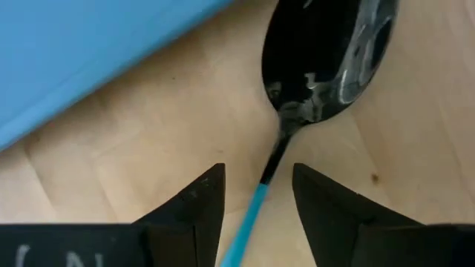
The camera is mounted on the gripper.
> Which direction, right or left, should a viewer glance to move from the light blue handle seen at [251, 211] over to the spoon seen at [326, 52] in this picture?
right
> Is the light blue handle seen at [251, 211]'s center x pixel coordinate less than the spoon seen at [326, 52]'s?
yes
